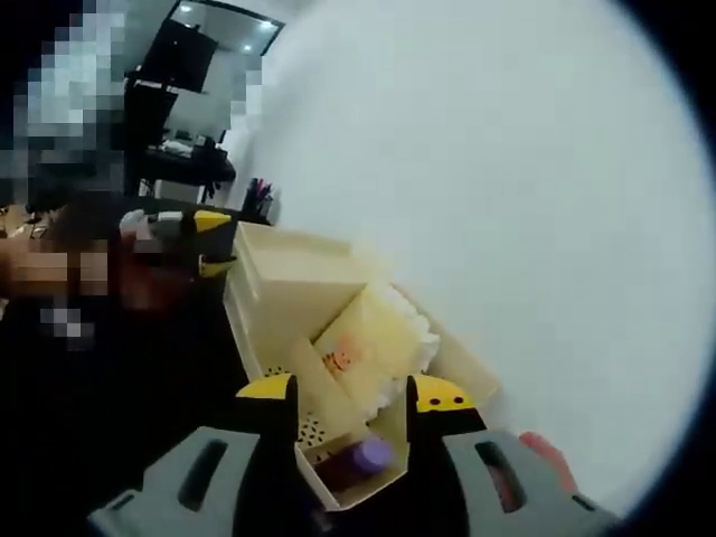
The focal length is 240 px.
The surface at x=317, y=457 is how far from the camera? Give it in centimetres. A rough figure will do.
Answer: about 20 cm
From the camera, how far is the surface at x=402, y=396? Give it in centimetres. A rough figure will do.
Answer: about 24 cm
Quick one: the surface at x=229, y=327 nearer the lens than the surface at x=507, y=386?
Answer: no
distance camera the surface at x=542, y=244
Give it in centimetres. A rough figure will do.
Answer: about 22 cm
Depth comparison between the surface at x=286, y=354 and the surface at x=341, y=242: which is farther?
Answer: the surface at x=341, y=242
